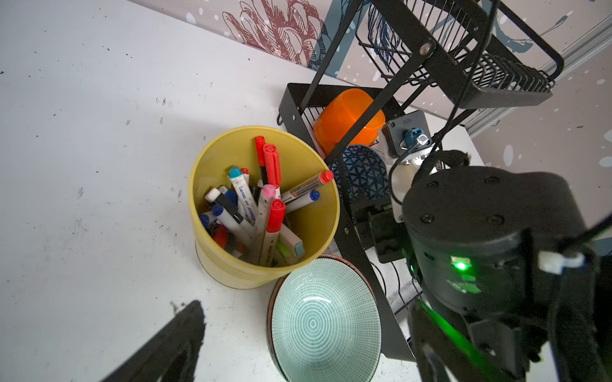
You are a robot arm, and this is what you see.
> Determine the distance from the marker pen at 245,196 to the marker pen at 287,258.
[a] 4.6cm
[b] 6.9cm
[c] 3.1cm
b
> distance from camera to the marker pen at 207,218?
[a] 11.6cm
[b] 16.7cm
b
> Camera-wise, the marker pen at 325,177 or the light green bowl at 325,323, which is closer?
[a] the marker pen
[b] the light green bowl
a
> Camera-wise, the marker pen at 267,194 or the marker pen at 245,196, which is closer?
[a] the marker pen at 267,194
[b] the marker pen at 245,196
a
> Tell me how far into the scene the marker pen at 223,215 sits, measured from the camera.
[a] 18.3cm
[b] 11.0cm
a
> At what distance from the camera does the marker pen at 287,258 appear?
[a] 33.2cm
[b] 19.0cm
b
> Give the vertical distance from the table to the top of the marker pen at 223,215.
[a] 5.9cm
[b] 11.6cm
b
